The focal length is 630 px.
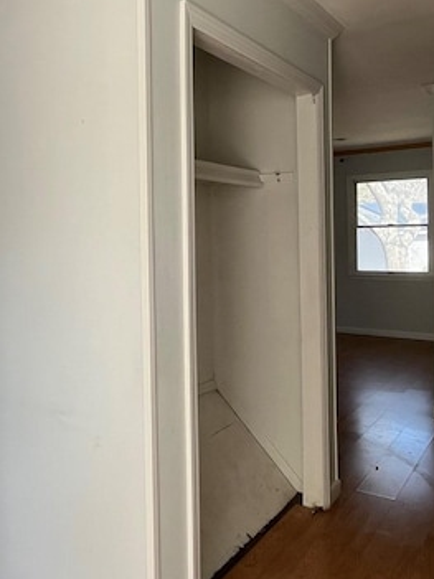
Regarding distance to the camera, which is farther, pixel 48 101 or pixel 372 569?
pixel 372 569

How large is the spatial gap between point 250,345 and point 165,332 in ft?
5.00

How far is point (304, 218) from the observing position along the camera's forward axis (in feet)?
10.3

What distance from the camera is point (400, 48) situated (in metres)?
3.77

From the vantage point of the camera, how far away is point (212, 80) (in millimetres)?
3342

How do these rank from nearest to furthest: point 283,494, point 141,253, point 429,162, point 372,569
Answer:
point 141,253, point 372,569, point 283,494, point 429,162

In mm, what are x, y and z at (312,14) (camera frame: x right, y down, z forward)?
(425, -1282, 2935)

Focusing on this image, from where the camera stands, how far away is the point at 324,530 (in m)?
3.10

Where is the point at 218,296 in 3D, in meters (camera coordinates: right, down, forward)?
(-0.01, 0.02, 3.51)

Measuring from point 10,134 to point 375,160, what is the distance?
6741 millimetres

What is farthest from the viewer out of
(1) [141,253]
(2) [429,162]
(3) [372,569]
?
(2) [429,162]

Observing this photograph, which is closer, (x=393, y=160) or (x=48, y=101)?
(x=48, y=101)

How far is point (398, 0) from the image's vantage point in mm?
2964

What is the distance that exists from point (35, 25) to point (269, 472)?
7.83 feet

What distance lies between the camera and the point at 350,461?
4021 millimetres

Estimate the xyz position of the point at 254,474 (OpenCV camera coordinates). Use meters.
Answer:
(0.16, 0.88, 3.23)

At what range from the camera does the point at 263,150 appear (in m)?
3.23

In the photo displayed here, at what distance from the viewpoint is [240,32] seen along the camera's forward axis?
2.29 m

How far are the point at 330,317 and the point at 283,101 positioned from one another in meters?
1.12

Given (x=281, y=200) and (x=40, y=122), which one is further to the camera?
(x=281, y=200)

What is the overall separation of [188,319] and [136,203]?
0.43 metres

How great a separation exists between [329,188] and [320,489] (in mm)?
1462

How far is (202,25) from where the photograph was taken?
201 cm
